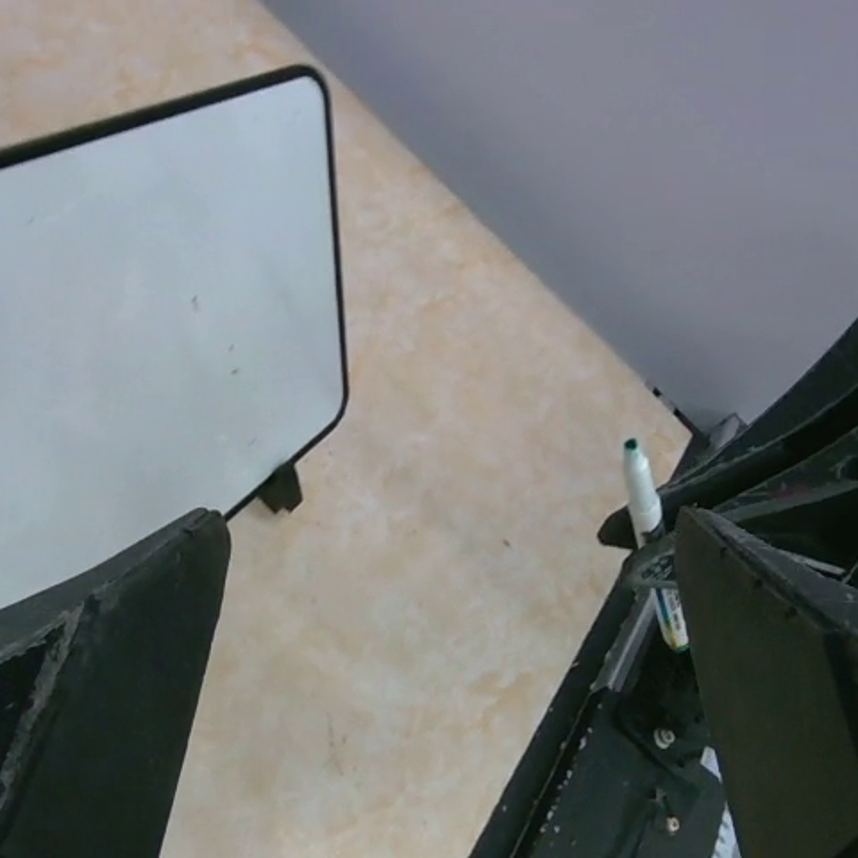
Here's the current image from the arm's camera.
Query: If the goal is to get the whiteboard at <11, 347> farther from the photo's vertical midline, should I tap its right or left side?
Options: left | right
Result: right
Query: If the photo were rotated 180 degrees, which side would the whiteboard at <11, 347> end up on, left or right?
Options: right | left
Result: right
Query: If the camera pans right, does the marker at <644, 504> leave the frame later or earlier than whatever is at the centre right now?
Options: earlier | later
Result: later
